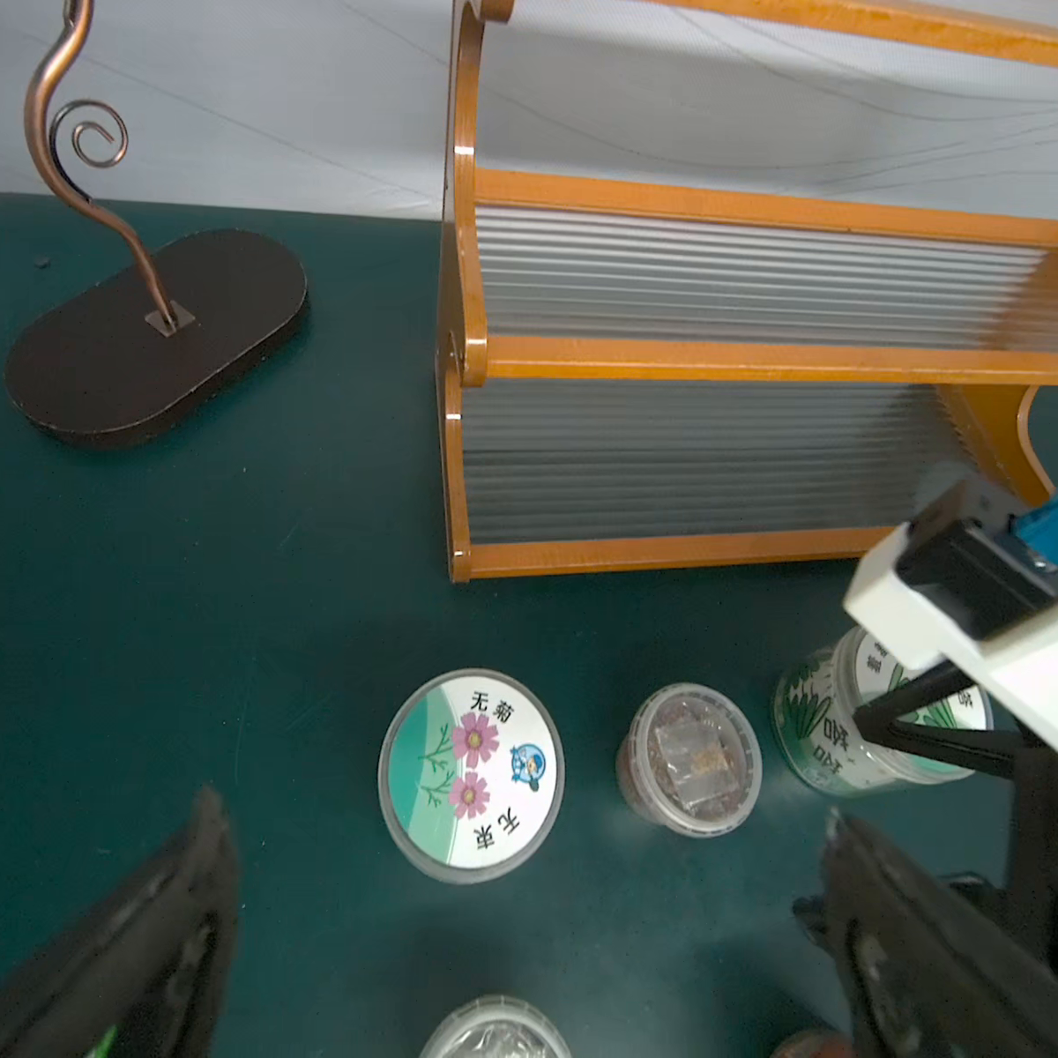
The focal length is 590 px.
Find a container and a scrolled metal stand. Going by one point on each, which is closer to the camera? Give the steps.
Container: pixel (691, 769), depth ≈ 30.6 cm
Scrolled metal stand: pixel (115, 368), depth ≈ 40.9 cm
Depths: 30.6 < 40.9
Closer: container
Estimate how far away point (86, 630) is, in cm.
34.5
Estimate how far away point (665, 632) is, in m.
0.408
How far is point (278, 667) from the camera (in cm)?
35.3
